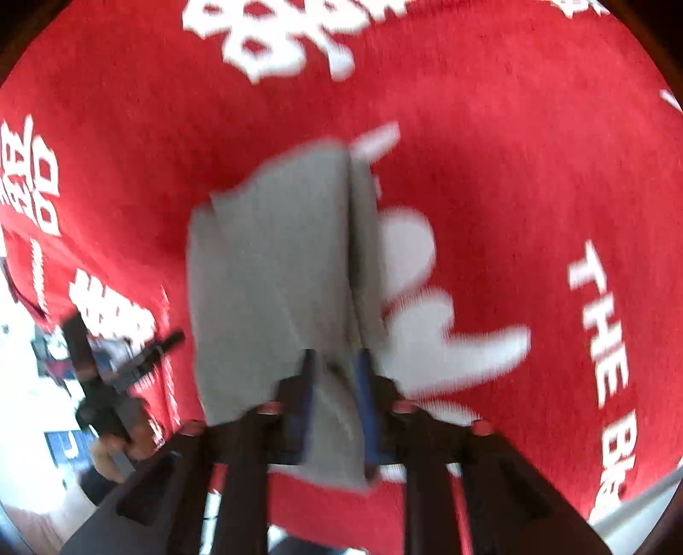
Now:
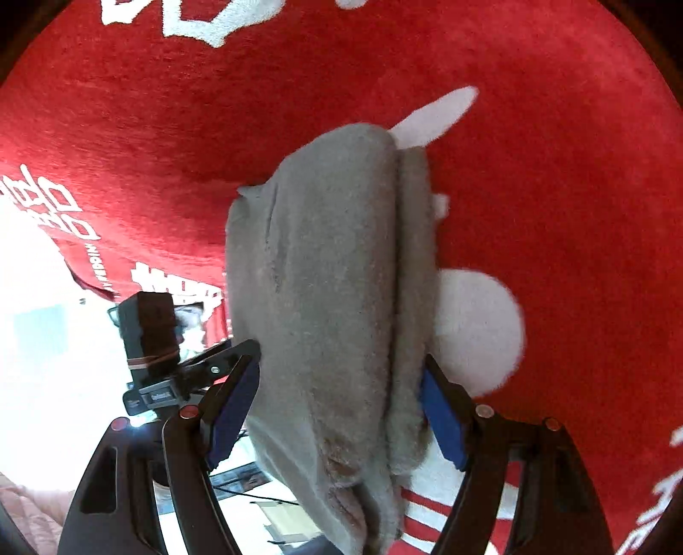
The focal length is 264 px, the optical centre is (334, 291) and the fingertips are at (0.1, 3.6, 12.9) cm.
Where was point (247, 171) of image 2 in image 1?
[225, 179]
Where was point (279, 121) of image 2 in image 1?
[265, 143]
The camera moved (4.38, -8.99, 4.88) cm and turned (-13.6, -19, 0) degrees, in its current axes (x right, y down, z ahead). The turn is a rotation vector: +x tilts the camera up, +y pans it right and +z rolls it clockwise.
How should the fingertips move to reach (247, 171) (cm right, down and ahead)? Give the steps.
Same point in image 1: (225, 179)
Lens distortion: too large to triangulate
Estimated depth ≈ 22.4 cm
Right of the camera ≈ -8.3 cm
Down from the camera ≈ -11.4 cm
Offset = (right, down, depth) - fingertips = (-8.3, -11.4, 22.4) - (0.1, 3.6, 12.9) = (-8.4, -15.0, 9.5) cm
If I closed now, would that point be between the fingertips? no
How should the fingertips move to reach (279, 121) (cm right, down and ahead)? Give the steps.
Same point in image 1: (265, 143)
Lens distortion: too large to triangulate
Estimated depth ≈ 17.1 cm
Right of the camera ≈ -4.3 cm
Down from the camera ≈ -13.2 cm
Offset = (right, down, depth) - fingertips = (-4.3, -13.2, 17.1) - (0.1, 3.6, 12.9) = (-4.4, -16.8, 4.2) cm
If I closed now, would that point be between the fingertips? no
